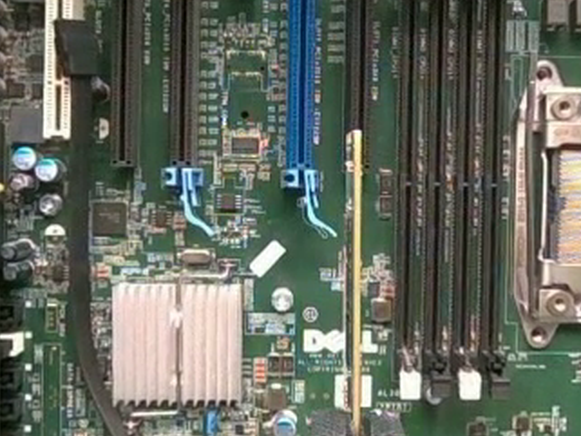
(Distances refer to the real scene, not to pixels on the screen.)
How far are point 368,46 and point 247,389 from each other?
0.426 feet

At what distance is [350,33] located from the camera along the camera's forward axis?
0.251 meters

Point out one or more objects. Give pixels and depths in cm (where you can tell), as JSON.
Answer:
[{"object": "thin narrow green circuit-board stick", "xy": [353, 293]}, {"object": "green motherboard", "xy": [252, 94], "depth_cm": 25.4}]

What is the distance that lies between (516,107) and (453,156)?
0.096 feet

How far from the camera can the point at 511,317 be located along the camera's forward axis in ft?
0.840

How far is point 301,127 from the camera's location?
0.248 metres

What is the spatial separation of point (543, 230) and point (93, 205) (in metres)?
0.161

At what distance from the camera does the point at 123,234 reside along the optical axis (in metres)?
0.253

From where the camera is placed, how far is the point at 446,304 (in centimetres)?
25.3

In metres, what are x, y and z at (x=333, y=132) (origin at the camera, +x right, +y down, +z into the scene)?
(0.016, -0.030, 0.254)

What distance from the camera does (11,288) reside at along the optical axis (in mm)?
254

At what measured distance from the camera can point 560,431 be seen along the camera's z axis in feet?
0.848

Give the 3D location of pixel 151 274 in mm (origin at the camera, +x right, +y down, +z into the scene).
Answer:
(-49, 20, 255)

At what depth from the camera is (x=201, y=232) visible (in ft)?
0.836
